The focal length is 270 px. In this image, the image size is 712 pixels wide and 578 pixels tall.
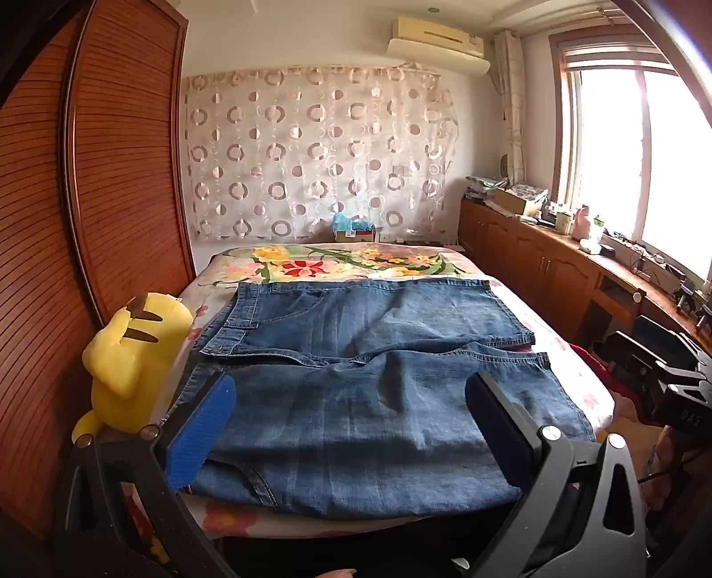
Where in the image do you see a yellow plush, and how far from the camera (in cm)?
(128, 351), 43.9 cm

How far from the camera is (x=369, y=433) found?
0.774 feet

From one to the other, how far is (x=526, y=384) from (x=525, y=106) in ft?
7.886

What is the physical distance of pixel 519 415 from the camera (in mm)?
71

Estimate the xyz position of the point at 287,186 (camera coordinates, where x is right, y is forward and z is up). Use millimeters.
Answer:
(-487, 1995, 889)

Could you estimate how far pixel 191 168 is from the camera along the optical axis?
1.776 meters

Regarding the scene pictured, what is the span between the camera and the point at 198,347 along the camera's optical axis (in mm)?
362

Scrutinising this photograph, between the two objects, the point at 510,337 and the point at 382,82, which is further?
the point at 382,82

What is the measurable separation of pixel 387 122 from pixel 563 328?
1910 mm

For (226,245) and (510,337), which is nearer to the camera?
(510,337)

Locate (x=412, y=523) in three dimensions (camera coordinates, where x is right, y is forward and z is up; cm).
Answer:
(5.8, 18.6, -20.6)

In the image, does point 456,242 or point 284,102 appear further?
point 456,242

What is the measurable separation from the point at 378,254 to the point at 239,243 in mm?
1274

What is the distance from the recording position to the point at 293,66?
1.510m

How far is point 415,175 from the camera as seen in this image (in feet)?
6.721

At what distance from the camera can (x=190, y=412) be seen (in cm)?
7.4

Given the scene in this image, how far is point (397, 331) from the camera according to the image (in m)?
0.410

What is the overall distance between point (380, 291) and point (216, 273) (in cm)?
94.2

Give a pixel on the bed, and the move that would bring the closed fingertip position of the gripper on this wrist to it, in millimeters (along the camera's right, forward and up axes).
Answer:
(558, 360), offset (360, 235, -71)
